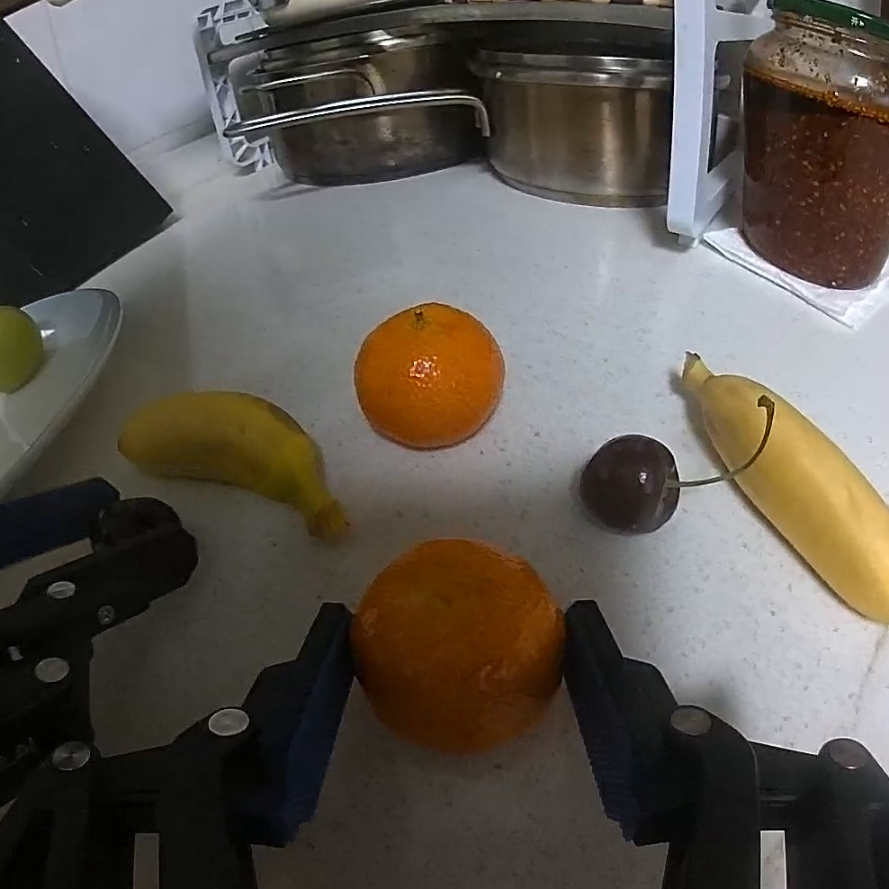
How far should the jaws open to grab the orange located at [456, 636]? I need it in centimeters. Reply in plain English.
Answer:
To fit around the orange located at [456, 636], the fingers should spread 4.3 cm.
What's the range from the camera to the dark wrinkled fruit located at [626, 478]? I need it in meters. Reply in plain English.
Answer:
The camera sees the dark wrinkled fruit located at [626, 478] at a depth of 0.138 m.
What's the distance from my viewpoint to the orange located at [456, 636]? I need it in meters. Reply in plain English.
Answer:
Along the camera's viewing axis, the orange located at [456, 636] is 0.099 m out.
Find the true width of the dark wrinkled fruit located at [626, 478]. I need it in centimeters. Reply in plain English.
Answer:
A grasp on the dark wrinkled fruit located at [626, 478] requires a jaw opening of about 2.5 cm.
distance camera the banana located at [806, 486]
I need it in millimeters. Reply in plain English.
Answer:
The banana located at [806, 486] lies at roughly 126 mm from the camera.
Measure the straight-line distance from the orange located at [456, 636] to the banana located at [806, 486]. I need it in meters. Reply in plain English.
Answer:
Measured in 3D, the distance from the orange located at [456, 636] to the banana located at [806, 486] is 0.100 m.
